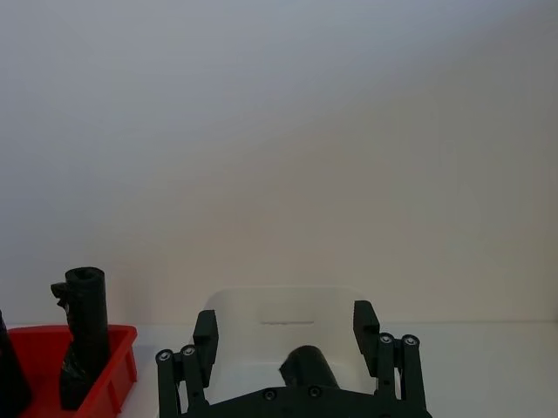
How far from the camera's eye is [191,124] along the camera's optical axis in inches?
17.04

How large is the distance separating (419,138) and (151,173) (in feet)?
1.141

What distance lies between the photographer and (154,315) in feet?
1.780

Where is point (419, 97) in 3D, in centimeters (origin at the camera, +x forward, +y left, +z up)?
(40.2, -16.6, 13.3)

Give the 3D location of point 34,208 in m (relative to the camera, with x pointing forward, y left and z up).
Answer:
(0.489, 0.350, 0.002)

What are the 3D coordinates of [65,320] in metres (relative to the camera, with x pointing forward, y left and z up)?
(0.560, 0.350, -0.184)

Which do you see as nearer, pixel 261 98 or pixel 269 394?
pixel 269 394

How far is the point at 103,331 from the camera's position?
1.302 ft

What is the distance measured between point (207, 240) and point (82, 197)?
18.4cm

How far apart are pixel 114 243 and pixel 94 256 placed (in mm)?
42

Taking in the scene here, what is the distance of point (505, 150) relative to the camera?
1.362 feet

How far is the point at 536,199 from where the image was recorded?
43.2 centimetres

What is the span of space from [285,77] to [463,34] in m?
0.202

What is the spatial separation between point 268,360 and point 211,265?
15.3 cm

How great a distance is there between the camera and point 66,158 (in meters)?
0.459

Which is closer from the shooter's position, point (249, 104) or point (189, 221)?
point (249, 104)

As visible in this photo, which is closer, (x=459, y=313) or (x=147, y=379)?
(x=147, y=379)

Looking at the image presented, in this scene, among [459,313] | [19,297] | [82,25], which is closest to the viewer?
[82,25]

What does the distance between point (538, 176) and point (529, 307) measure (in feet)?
0.648

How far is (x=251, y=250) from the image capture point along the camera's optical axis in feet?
1.604

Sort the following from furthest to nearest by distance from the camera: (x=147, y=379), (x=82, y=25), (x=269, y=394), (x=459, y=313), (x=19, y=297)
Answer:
(x=19, y=297) > (x=459, y=313) > (x=147, y=379) > (x=82, y=25) > (x=269, y=394)

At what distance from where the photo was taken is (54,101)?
1.422ft

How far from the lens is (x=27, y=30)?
40.6 cm
